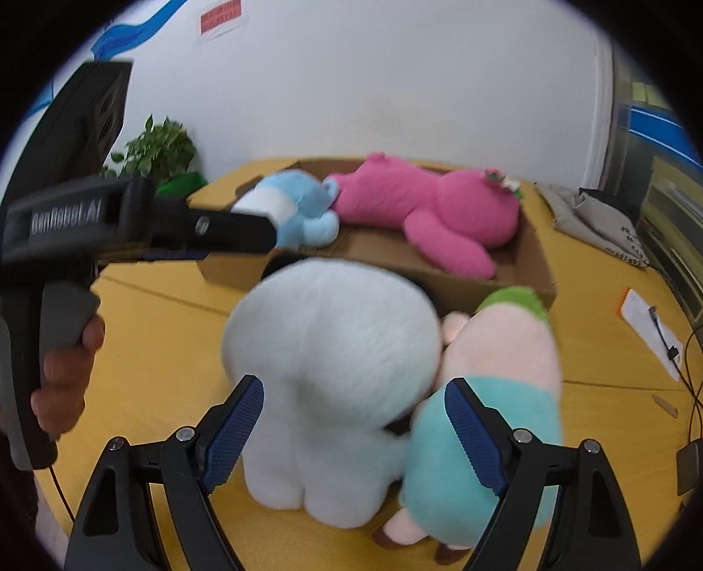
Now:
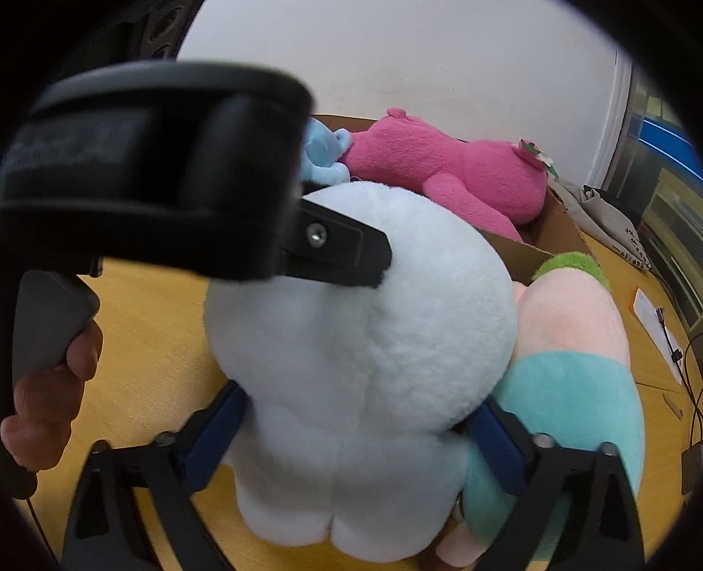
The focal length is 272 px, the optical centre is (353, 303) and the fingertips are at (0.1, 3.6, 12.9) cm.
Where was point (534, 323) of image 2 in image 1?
[462, 352]
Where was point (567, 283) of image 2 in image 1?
[496, 319]
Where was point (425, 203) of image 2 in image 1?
[352, 277]
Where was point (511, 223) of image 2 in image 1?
[482, 249]
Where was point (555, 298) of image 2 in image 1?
[483, 332]
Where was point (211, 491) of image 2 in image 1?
[229, 481]
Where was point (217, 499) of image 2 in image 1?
[231, 481]
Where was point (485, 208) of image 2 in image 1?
[455, 240]
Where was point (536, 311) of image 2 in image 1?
[466, 342]
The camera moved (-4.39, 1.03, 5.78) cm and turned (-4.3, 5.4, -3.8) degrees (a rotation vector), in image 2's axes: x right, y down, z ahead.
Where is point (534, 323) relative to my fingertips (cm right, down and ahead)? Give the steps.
Same point in image 1: (462, 352)
Lens distortion: too large to triangulate
Estimated depth ≈ 11.3 cm
Right of the camera ≈ 9.0 cm
Down from the camera ≈ 1.0 cm
From the fingertips = (right, down, depth) − fingertips = (9.0, 1.0, 11.3) − (0.1, 3.6, 12.9) = (8.9, -2.6, -1.6) cm
Between the fingers? no
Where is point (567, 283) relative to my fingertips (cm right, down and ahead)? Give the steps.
Same point in image 1: (496, 319)
Lens distortion: too large to triangulate
Estimated depth ≈ 11.4 cm
Right of the camera ≈ 11.7 cm
Down from the camera ≈ -1.1 cm
From the fingertips = (right, down, depth) − fingertips = (11.7, -1.1, 11.4) − (0.1, 3.6, 12.9) = (11.6, -4.7, -1.5) cm
Between the fingers? no
